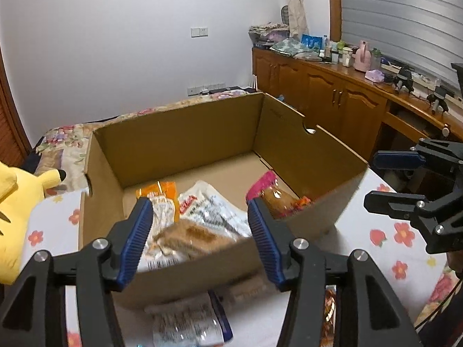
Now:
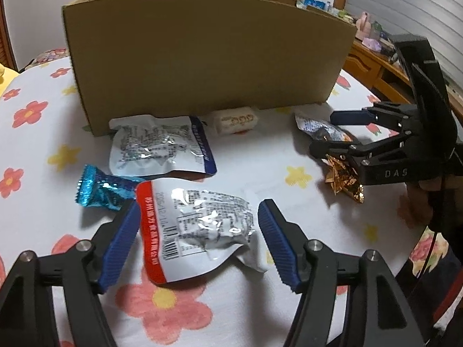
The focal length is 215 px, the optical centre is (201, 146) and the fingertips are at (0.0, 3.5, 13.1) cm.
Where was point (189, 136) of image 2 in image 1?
[209, 312]
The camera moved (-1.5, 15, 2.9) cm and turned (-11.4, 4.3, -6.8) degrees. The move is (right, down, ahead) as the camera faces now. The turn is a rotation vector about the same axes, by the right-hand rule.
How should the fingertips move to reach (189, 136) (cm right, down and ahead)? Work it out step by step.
In image 1: (209, 312)
Lens distortion: too large to triangulate
Depth: about 18.4 cm
Right of the camera = (x - centre x) * depth / focal length = (189 - 201) * 18.4 / 215 = -1.0 cm
Down from the camera = (y - centre y) * depth / focal length = (136 - 146) * 18.4 / 215 = -0.9 cm
From the fingertips = (right, down, depth) - fingertips = (-1.0, -0.9, 18.4) - (0.0, 3.5, 13.1) = (-1.0, -4.4, 5.3) cm
If I closed now, would that point be between the fingertips? no
